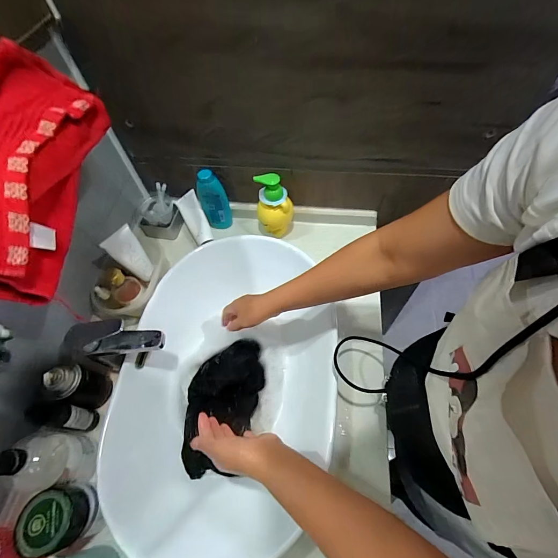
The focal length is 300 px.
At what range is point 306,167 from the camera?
2.170 feet

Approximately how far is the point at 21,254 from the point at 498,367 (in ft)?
1.531

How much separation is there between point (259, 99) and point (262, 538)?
0.715 metres

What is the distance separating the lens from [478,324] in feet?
0.910

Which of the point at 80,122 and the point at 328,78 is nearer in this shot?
the point at 80,122

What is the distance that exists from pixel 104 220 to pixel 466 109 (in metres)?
0.725

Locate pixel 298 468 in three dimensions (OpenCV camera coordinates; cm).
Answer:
(2.3, 22.2, 35.3)

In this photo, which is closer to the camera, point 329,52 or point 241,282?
point 329,52

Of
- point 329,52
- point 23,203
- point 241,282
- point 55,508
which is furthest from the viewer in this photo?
point 241,282

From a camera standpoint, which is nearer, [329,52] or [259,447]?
[259,447]

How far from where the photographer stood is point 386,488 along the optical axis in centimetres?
47.8

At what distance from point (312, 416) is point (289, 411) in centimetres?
4.6

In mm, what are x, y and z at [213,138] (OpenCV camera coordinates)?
(-135, -289, 620)

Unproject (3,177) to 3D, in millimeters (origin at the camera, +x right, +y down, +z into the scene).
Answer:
(-302, -112, 331)

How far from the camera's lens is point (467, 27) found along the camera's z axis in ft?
1.340

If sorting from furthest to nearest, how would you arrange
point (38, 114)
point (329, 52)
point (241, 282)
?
point (241, 282)
point (329, 52)
point (38, 114)

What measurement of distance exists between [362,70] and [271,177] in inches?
9.73

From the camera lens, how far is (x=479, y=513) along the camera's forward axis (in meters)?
0.253

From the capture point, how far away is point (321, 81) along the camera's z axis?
510 millimetres

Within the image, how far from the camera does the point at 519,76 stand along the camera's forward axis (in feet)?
1.484

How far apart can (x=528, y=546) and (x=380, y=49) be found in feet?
1.983

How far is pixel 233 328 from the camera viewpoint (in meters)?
0.569

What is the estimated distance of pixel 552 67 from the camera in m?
0.449
